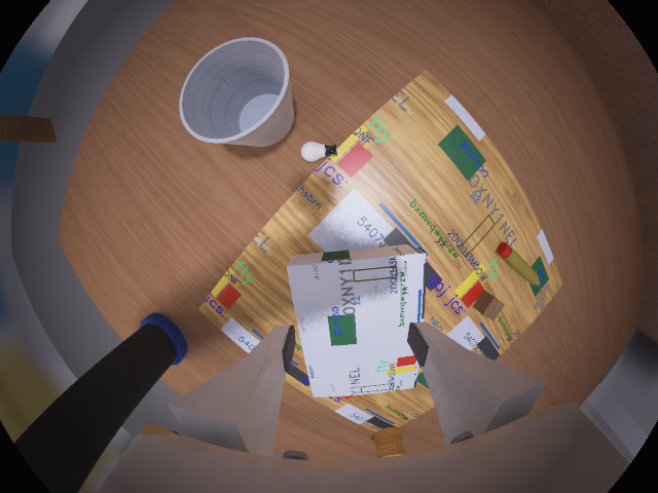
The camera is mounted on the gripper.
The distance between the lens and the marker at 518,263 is 0.218 m.
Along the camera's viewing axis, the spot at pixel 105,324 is 1.176 m out.
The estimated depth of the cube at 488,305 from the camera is 0.223 m.
